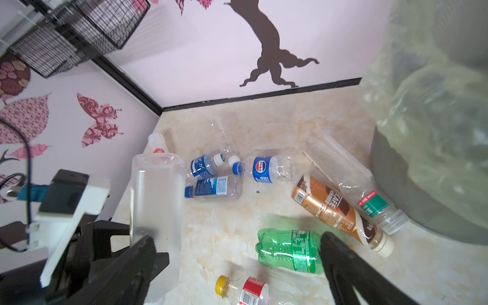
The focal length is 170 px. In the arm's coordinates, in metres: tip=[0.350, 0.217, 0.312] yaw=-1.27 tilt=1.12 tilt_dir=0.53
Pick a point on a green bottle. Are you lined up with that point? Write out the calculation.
Green bottle: at (287, 249)
Spot straight below the gripper: (299, 259)
Offset right in the picture ≈ -0.017 m
Offset up in the picture ≈ 0.015 m
Picture right, in the arm's axes = (cos(yaw), sin(yaw)) = (cos(-1.27), sin(-1.27)) = (0.296, -0.955)
Picture up, in the arm's axes = (-sin(yaw), cos(yaw)) = (0.955, 0.296)
Move = offset right · picture right + offset up · picture up = -0.017 · (0.296, -0.955) + 0.015 · (0.955, 0.296) = (0.009, 0.021) m
Target = tip + move = (0.350, 0.217) + (0.009, 0.021) = (0.359, 0.238) m
Length of the move = √(0.009² + 0.021²) = 0.023 m
Lined up (within 0.02 m)? 0.023 ≥ 0.02, so no
